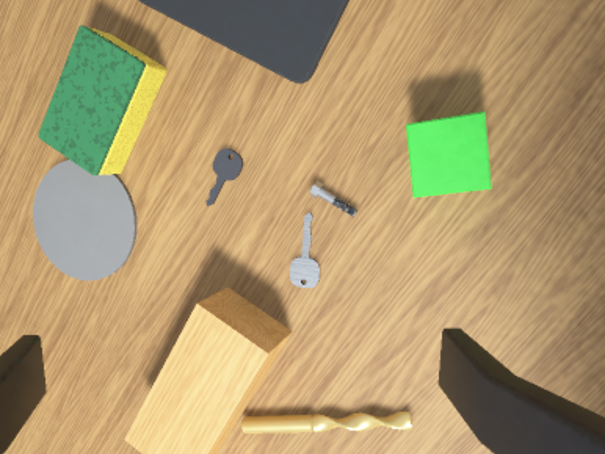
- Distance and direction, both horizontal and vertical, from the gripper's aim to the drill bit?
a. right 6 centimeters, up 16 centimeters b. right 6 centimeters, down 16 centimeters c. left 6 centimeters, up 16 centimeters d. left 6 centimeters, down 16 centimeters
- b.
- Distance and direction, both horizontal and vertical, from the gripper's aim to the cube located at 449,155?
a. left 11 centimeters, up 3 centimeters b. right 11 centimeters, down 3 centimeters c. left 11 centimeters, down 3 centimeters d. right 11 centimeters, up 3 centimeters
- d.
- Distance and direction, both horizontal and vertical, from the gripper's aim to the block located at 206,384?
a. left 2 centimeters, up 12 centimeters b. left 2 centimeters, down 12 centimeters c. right 2 centimeters, up 12 centimeters d. right 2 centimeters, down 12 centimeters
- b.
